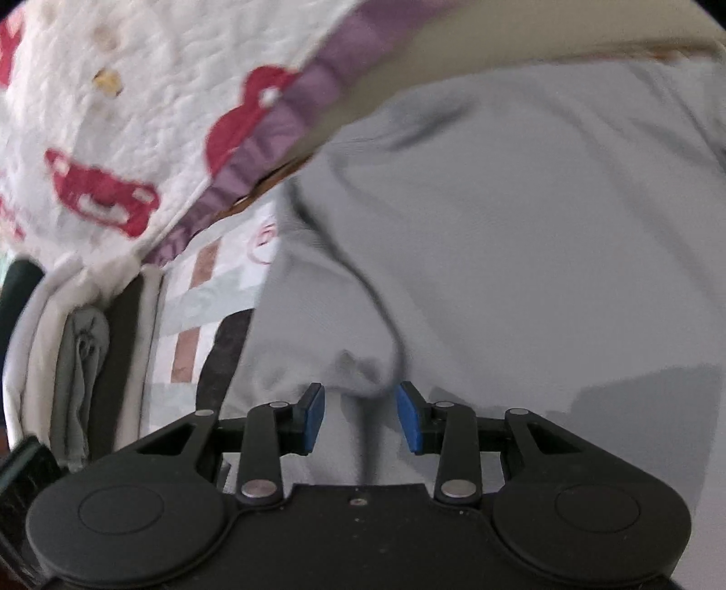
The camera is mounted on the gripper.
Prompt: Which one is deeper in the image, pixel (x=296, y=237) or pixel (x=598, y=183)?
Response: pixel (x=296, y=237)

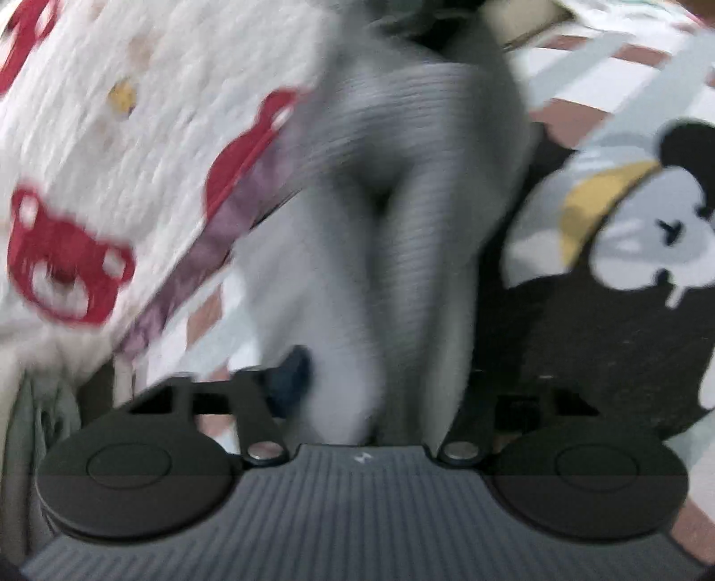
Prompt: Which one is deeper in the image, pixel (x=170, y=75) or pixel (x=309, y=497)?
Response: pixel (x=170, y=75)

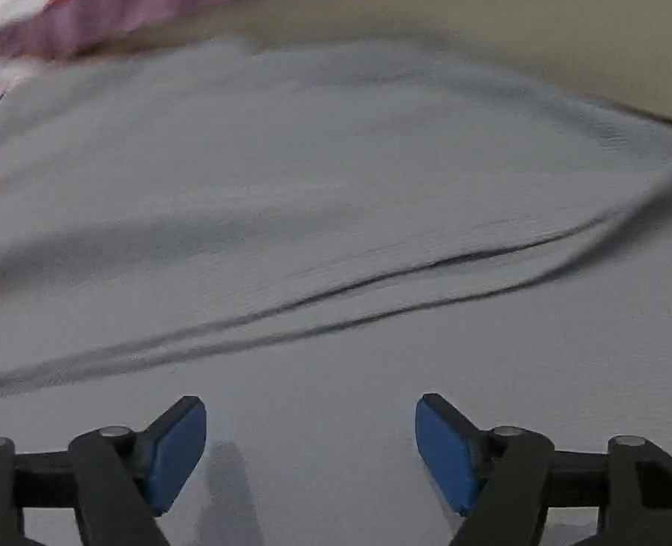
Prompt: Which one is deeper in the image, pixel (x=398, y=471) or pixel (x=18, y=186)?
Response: pixel (x=18, y=186)

